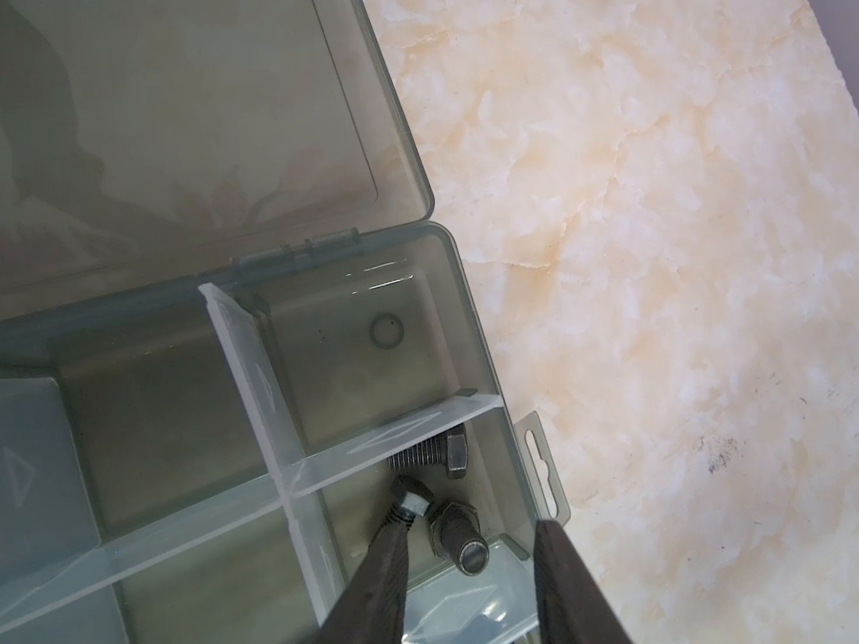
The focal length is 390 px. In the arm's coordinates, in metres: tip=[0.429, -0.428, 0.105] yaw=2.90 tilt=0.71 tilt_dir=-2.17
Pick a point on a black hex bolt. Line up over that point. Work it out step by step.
Black hex bolt: at (444, 449)
Going straight down, the gripper lands at: (414, 493)
Gap right in the picture ≈ 0.011 m
Gap up in the picture ≈ 0.016 m
Picture right, in the arm's axes = (cos(yaw), sin(yaw)) = (cos(2.90), sin(2.90)) = (-0.971, 0.239)
Picture up, in the arm's axes = (-sin(yaw), cos(yaw)) = (-0.239, -0.971)
Move = gap right × picture right + gap up × picture up = 0.011 × (-0.971, 0.239) + 0.016 × (-0.239, -0.971) = (-0.015, -0.013) m
Target = tip + move = (0.429, -0.428) + (-0.015, -0.013) = (0.414, -0.441) m
Distance to move = √((-0.015)² + (-0.013)²) = 0.01985 m
Lined up before moving (within 0.02 m)? 0.01985 < 0.02, so yes
